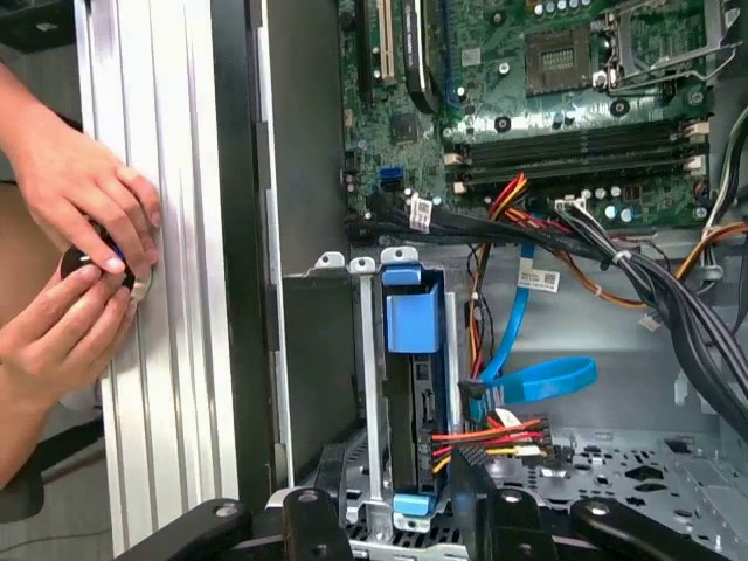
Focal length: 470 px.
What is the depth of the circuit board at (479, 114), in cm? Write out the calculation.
True span ≈ 24.4 cm
Edges: (344, 114), (708, 114)
Apparent span = 708 - 344 = 364 px
Distance from the camera = focal length · true span / apparent span = 470 · 24.4 / 364 = 31.5 cm
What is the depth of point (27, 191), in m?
0.41
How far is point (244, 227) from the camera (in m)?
0.21
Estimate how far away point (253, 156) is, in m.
0.21
